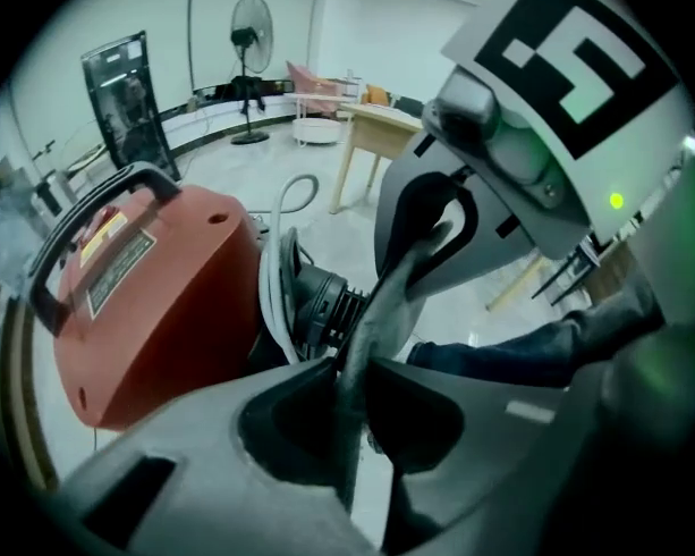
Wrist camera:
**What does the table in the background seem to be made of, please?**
Light-coloured wood

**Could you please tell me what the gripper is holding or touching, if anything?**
The gripper seems to be holding a long, thin grey object between its dark fingertips.

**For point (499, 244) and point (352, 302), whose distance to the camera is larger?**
Point (352, 302).

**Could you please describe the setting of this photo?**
It is an indoor room with a pale, shiny floor, a standing fan and some furniture.

